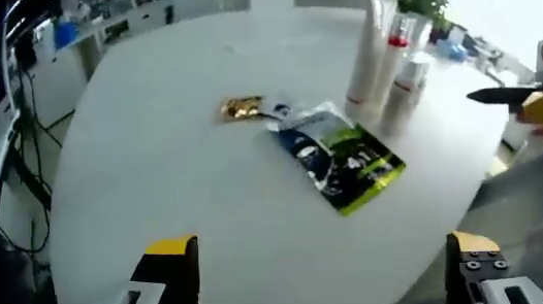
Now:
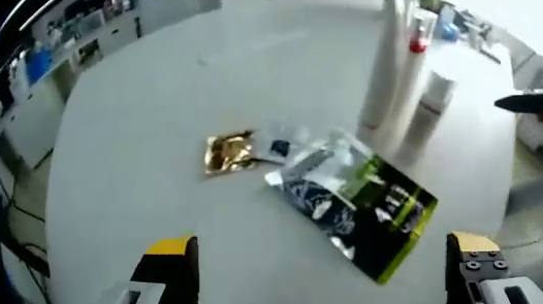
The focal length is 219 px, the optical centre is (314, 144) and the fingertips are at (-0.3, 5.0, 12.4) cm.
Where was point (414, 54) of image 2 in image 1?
[394, 47]
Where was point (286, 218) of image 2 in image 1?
[277, 157]
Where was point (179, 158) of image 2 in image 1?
[197, 110]
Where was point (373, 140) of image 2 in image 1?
[358, 114]
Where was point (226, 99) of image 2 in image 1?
[245, 75]
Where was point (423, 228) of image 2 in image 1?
[389, 182]
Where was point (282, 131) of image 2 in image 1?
[285, 99]
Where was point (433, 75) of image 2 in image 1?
[407, 61]
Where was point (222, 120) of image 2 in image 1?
[239, 89]
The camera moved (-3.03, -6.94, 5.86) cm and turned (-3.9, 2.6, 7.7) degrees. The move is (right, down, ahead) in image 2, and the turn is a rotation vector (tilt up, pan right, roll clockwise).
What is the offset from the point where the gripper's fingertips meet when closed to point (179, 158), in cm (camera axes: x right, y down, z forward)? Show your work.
Same point in image 1: (197, 110)
Lens distortion: too large to triangulate
Depth by eye ≈ 23.7 cm
Right of the camera ≈ -17.0 cm
Down from the camera ≈ 1.8 cm
Offset = (right, down, depth) − fingertips = (-17.0, 1.8, 23.7) − (-0.3, 5.0, 12.4) = (-16.7, -3.2, 11.3) cm
Would the fingertips close on that exact spot? no
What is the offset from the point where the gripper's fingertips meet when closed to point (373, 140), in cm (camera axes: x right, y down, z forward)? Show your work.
Same point in image 1: (358, 114)
Lens distortion: small
With the camera's turn undone = (358, 114) rotated by (3.9, -2.6, -7.7) degrees = (343, 94)
Shift in y = 94 − 140 = -46 px
Pixels from centre = 94 − 144 = -50 px
Depth = (focal length × move down − pixels from centre × move ahead) ÷ shift = (219 × (-6.94) − (-50) × 5.86) ÷ (-46) = (-1519.86 − (-293)) ÷ (-46) = -1226.86 ÷ (-46) = 26.7 cm
Right of the camera = (x − centre x) × depth ÷ focal length = (373 − 314) × 26.7 ÷ 219 = 7.2 cm
Down from the camera = (y − centre y) × depth ÷ focal length = (140 − 144) × 26.7 ÷ 219 = -0.5 cm
Offset = (right, down, depth) − fingertips = (7.2, -0.5, 26.7) − (-0.3, 5.0, 12.4) = (7.5, -5.5, 14.3) cm
Would the fingertips close on that exact spot? no
